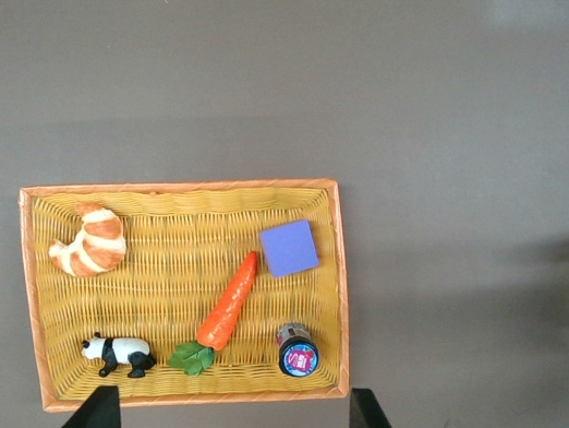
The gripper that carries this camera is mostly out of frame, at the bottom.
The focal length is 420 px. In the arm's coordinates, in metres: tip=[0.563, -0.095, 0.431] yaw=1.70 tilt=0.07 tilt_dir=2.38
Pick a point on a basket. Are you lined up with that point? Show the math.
Basket: pixel (190, 234)
Spot straight below the gripper: (237, 290)
Offset right in the picture ~ -0.063 m
Offset up in the picture ~ 0.077 m
Picture right, in the arm's axes = (cos(yaw), sin(yaw)) = (cos(1.70), sin(1.70)) = (-0.129, 0.992)
Picture up, in the arm's axes = (-sin(yaw), cos(yaw)) = (-0.992, -0.129)
Move = offset right * picture right + offset up * picture up = -0.063 * (-0.129, 0.992) + 0.077 * (-0.992, -0.129) = (-0.068, -0.072) m
Target = tip + move = (0.563, -0.095) + (-0.068, -0.072) = (0.495, -0.167) m
Distance to move = sqrt((-0.068)**2 + (-0.072)**2) = 0.099 m
Lined up (within 0.02 m)? 0.099 >= 0.02, so no
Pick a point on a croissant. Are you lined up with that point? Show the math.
Croissant: pixel (96, 251)
Spot straight below the gripper: (237, 290)
Offset right in the picture ~ -0.175 m
Offset up in the picture ~ 0.056 m
Picture right, in the arm's axes = (cos(yaw), sin(yaw)) = (cos(1.70), sin(1.70)) = (-0.129, 0.992)
Picture up, in the arm's axes = (-sin(yaw), cos(yaw)) = (-0.992, -0.129)
Move = offset right * picture right + offset up * picture up = -0.175 * (-0.129, 0.992) + 0.056 * (-0.992, -0.129) = (-0.033, -0.181) m
Target = tip + move = (0.563, -0.095) + (-0.033, -0.181) = (0.530, -0.276) m
Distance to move = sqrt((-0.033)**2 + (-0.181)**2) = 0.184 m
Lined up (within 0.02 m)? 0.184 >= 0.02, so no
